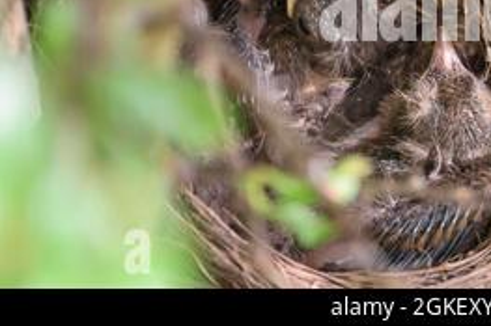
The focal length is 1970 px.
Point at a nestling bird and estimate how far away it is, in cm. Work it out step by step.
Location: (443, 157)
Opposite edges: (415, 267), (450, 43)
Size in the image = √((450 − 415)² + (267 − 43)²) = 227 px
Real size ≈ 7.7 cm
Depth = focal length × real size ÷ size in the image = 1970 × 7.7 ÷ 227 = 66.8 cm
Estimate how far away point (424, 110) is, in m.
0.678
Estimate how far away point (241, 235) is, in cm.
57.3
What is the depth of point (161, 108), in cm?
36.9
